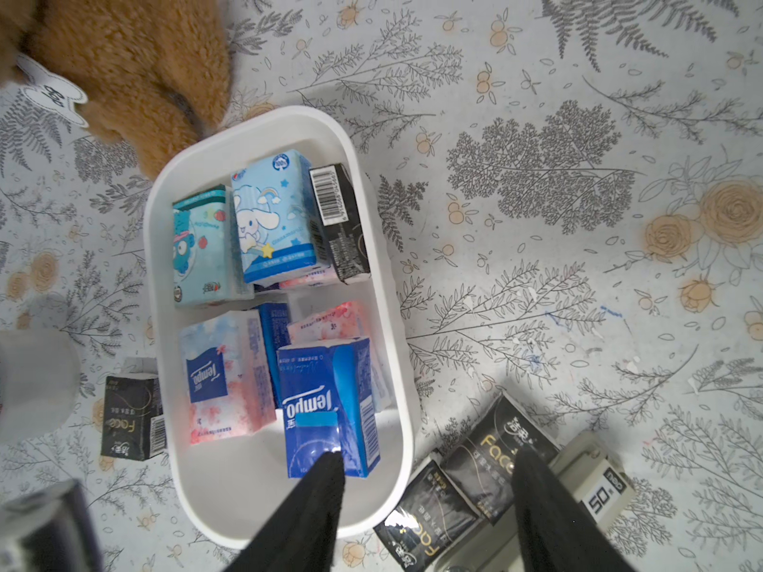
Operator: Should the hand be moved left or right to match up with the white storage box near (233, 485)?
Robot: left
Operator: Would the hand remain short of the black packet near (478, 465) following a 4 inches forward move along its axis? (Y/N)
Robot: N
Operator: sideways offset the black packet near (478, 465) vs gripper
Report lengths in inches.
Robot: 1.2 inches to the right
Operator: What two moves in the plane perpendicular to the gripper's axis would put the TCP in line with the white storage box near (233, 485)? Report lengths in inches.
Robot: 5.3 inches to the left; 4.9 inches down
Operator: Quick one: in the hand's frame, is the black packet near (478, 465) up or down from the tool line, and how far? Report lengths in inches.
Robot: 3.9 inches down
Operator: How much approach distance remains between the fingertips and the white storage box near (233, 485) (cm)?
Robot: 7.7 centimetres
